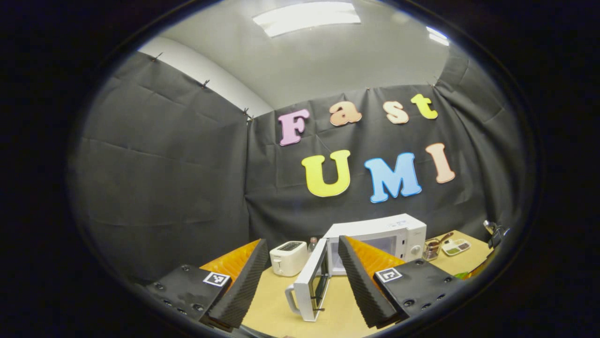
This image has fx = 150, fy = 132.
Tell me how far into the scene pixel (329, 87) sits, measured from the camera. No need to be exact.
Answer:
approximately 228 cm
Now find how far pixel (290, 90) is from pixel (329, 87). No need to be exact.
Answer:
approximately 73 cm
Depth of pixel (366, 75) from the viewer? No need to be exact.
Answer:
approximately 178 cm
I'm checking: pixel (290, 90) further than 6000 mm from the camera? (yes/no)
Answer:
no
